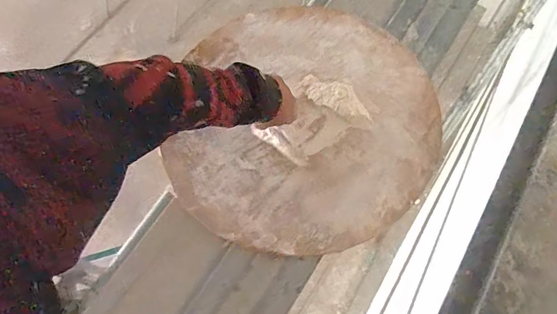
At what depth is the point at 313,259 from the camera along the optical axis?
772 millimetres

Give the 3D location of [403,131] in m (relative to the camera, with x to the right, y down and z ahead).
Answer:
(0.265, -0.054, 0.873)

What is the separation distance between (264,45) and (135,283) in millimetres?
609

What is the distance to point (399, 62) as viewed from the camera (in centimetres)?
95.3

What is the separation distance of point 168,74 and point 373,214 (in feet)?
1.656

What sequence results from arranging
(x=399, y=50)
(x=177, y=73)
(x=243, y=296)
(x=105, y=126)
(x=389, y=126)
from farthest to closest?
(x=399, y=50) > (x=389, y=126) > (x=243, y=296) > (x=177, y=73) > (x=105, y=126)

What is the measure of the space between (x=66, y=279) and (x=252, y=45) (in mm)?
675

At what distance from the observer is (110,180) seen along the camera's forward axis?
386mm

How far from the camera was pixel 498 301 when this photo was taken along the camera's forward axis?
0.840 metres

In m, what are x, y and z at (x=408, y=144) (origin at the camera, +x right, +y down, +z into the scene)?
(0.271, -0.026, 0.861)

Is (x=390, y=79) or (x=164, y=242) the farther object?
(x=390, y=79)

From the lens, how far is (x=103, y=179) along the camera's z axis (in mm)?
378

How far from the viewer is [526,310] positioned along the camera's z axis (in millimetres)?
813

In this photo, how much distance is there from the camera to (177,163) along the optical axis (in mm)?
858

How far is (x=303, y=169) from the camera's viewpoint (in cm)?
84.1

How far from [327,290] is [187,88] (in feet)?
8.196

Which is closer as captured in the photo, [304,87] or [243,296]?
[243,296]

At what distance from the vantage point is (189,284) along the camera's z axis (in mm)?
785

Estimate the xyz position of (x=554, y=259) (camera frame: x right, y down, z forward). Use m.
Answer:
(0.583, 0.216, 0.872)

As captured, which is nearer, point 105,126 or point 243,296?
point 105,126

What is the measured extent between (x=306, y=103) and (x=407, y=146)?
0.233 meters

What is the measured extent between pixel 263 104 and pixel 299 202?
0.947 feet

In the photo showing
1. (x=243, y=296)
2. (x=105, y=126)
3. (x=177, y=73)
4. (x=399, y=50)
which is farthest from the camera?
(x=399, y=50)
